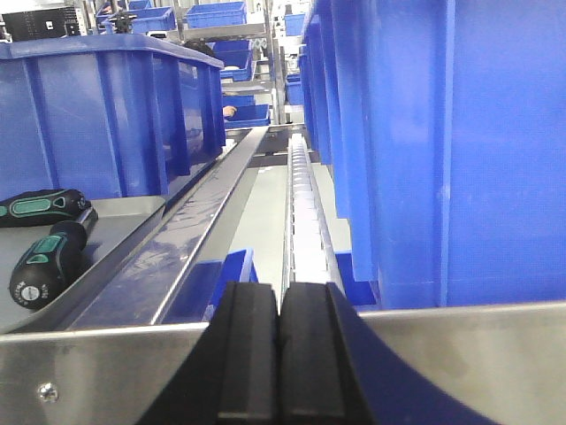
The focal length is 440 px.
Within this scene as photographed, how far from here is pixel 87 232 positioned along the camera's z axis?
1.207 ft

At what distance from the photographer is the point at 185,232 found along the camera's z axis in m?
0.355

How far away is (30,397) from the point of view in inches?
6.92

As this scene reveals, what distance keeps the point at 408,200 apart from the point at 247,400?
0.150m

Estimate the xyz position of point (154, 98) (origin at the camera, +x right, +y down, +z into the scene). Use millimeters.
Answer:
(-124, -97, 428)

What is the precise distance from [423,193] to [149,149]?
301mm

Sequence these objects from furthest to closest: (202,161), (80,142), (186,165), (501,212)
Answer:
(202,161), (186,165), (80,142), (501,212)

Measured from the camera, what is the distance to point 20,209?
0.398 metres

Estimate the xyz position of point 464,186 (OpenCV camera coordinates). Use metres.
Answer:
(0.082, -0.005, 0.195)

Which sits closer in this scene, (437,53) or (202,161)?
(437,53)

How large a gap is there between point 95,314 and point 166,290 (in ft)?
0.118

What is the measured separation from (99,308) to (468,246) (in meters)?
0.184

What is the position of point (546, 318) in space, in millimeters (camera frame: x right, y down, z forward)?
(109, 50, 181)

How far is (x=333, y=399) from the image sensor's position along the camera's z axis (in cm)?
6.9

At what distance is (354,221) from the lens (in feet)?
0.932

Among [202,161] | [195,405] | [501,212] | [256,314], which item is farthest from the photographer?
[202,161]

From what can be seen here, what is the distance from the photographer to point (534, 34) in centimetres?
17.7

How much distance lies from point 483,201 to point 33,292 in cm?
23.2

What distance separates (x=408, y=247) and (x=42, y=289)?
19.2 cm

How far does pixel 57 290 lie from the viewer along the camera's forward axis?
241 millimetres

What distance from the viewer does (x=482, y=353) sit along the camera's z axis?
0.182 meters

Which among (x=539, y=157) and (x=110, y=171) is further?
(x=110, y=171)

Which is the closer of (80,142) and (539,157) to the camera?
(539,157)
